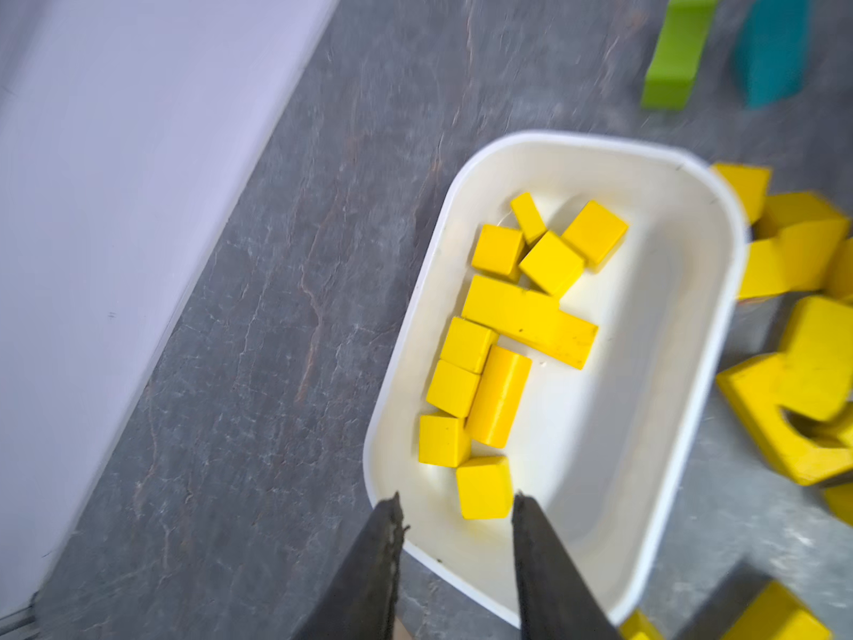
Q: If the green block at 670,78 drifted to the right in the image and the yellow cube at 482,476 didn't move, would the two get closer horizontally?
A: no
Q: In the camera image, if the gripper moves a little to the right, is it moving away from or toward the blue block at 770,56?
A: toward
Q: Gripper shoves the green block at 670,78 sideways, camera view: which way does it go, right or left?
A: right
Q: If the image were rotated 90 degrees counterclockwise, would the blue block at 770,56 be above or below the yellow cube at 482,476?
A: above
